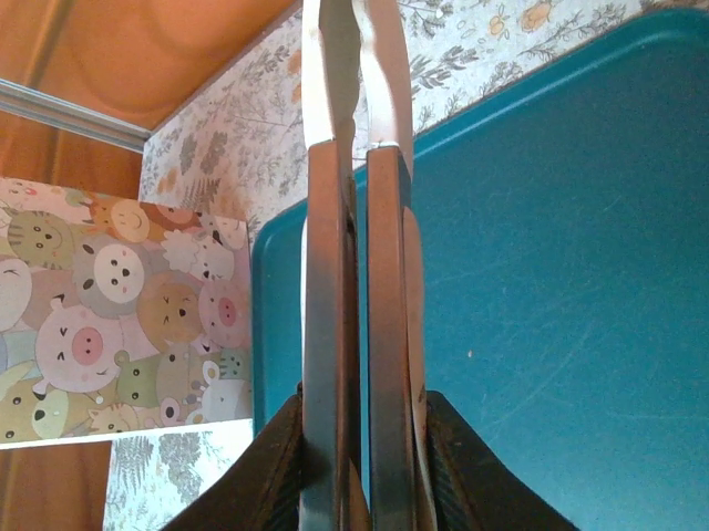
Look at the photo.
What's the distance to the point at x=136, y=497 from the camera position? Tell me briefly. Approximately 594mm.
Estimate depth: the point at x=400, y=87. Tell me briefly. Roughly 98mm.
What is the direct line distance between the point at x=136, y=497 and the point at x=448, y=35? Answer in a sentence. That's roughly 675mm.
